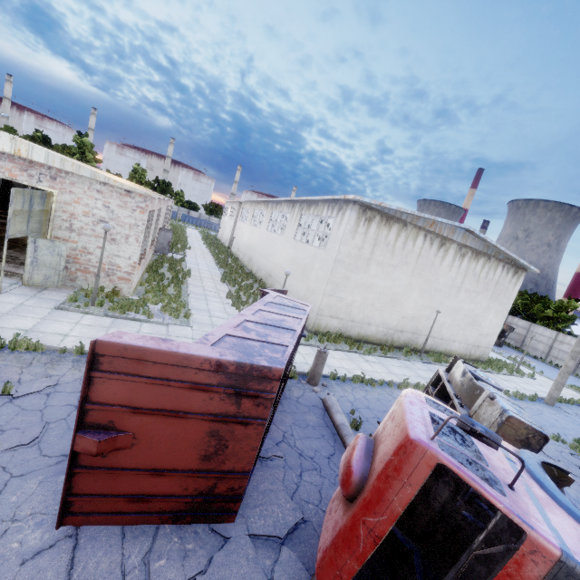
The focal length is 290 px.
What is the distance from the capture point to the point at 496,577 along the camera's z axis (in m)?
2.99

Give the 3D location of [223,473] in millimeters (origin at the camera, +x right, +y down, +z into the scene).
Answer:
(-1111, 3060, 4836)

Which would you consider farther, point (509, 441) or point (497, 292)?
point (497, 292)

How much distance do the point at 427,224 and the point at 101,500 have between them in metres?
18.9

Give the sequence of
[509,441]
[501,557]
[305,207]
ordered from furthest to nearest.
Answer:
1. [305,207]
2. [509,441]
3. [501,557]

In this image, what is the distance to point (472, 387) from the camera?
798cm

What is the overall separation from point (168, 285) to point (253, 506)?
14607 mm

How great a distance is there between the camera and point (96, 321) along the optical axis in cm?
1093

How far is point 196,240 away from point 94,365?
45493 mm

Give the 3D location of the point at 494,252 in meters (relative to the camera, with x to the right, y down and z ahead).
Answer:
(14.39, -2.65, 20.42)

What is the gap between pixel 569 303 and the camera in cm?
3391

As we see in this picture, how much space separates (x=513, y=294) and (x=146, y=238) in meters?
26.2

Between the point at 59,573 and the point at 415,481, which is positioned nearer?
the point at 415,481

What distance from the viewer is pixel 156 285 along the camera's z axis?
54.1 ft

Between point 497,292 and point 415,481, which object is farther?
point 497,292

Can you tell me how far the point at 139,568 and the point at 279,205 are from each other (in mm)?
26285

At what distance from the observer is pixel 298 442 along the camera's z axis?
779cm

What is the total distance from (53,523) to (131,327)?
7.68 meters

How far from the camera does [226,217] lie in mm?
56750

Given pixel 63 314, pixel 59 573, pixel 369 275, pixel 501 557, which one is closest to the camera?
pixel 501 557

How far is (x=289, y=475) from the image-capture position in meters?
6.64

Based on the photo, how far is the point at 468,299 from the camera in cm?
2084

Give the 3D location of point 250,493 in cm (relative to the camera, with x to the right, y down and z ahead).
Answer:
(-80, 411, 586)
